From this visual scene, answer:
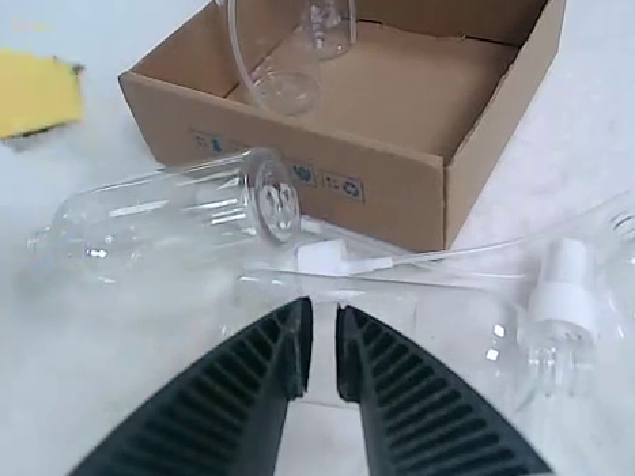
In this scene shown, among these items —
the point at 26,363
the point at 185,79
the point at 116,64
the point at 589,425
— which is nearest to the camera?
the point at 589,425

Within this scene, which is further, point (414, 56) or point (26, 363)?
point (414, 56)

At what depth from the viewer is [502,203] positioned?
25.9 centimetres

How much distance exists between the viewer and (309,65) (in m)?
0.338

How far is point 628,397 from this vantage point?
19.8 centimetres

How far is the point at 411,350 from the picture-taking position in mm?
119

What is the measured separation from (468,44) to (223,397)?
280 millimetres

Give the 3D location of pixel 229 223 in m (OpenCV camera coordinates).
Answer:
(-0.039, -0.006, 0.272)

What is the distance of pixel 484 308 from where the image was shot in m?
0.227

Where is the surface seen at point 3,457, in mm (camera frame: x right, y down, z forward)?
(-110, 77, 225)

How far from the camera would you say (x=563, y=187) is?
0.260 m

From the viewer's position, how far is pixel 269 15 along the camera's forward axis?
13.22 inches

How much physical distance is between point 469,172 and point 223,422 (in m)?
0.161

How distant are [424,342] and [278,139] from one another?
9.6cm

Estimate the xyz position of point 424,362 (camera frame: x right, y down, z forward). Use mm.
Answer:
(20, 23, 114)

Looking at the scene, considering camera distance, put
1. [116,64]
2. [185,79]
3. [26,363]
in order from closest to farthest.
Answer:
[26,363] < [185,79] < [116,64]

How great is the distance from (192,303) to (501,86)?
0.149m

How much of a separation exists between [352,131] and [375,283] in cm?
9.3

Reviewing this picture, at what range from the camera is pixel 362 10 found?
352 millimetres

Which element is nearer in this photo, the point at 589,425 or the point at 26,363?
the point at 589,425

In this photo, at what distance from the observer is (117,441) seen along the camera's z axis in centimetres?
9.2

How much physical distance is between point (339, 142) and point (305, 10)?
0.517ft
